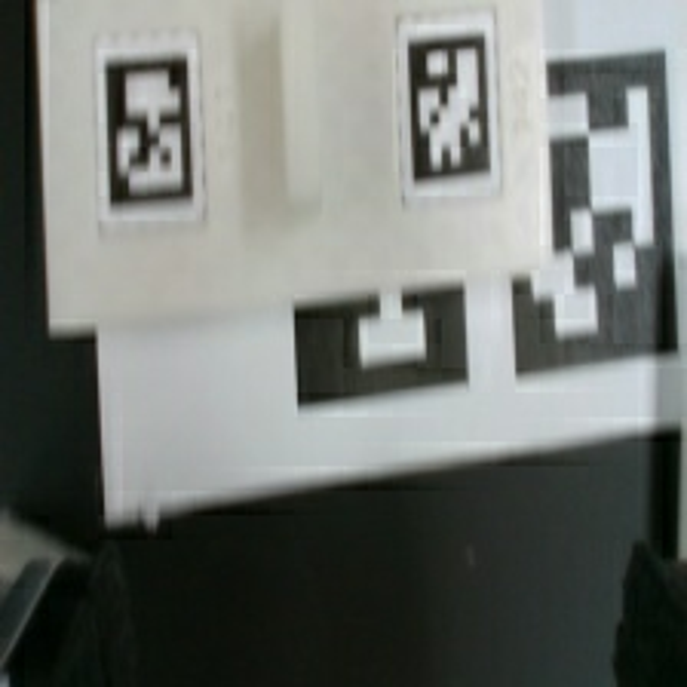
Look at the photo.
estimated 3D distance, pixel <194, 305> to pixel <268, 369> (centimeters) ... 2
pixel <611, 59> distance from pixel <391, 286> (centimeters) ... 7
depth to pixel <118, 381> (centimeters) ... 13
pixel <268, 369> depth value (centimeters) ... 13
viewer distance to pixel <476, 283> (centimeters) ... 14
